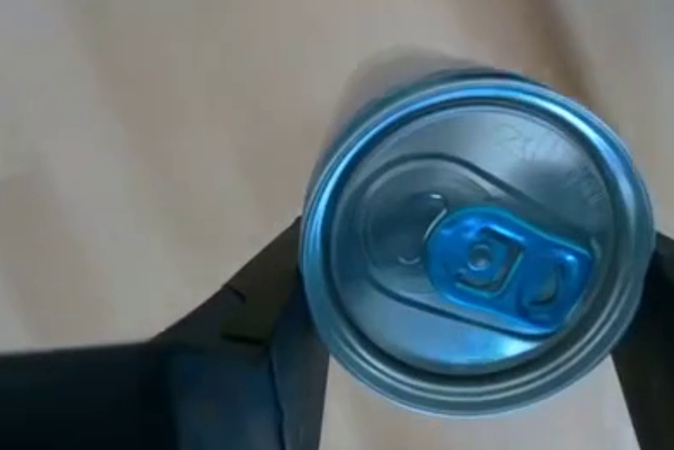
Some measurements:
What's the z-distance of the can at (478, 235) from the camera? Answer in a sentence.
The can at (478, 235) has a depth from the camera of 8 centimetres.
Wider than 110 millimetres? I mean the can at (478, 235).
no
